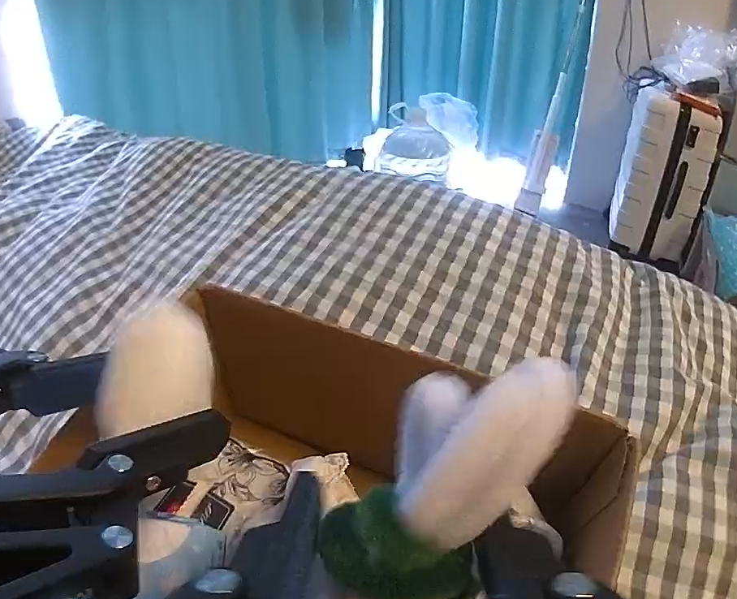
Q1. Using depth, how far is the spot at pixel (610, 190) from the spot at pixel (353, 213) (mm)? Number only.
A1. 1775

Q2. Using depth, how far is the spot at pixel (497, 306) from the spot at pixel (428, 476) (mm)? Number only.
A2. 275

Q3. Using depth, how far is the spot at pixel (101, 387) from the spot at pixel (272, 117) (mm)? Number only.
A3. 1646

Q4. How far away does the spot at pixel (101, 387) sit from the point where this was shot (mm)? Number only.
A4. 147

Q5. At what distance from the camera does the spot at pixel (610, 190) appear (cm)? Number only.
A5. 185

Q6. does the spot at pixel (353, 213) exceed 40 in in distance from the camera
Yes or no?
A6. No

